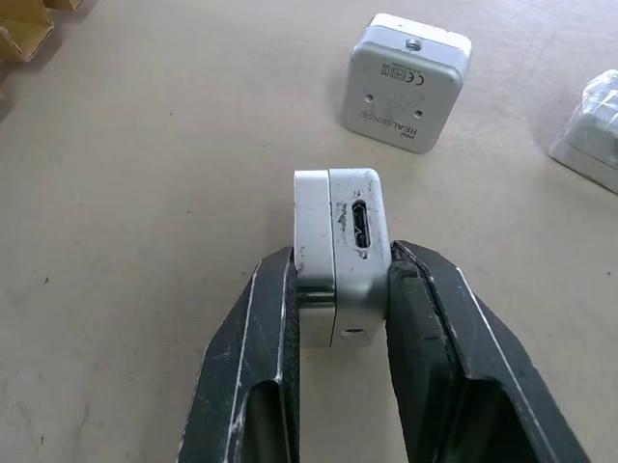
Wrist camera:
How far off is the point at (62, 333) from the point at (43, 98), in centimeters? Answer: 10.5 cm
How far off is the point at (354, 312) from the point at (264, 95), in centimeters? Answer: 11.6 cm
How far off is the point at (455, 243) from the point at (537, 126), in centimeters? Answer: 7.9 cm
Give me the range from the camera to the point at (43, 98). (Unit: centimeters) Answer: 15.7 cm
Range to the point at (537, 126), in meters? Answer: 0.166 m
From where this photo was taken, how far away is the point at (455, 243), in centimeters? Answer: 13.1 cm
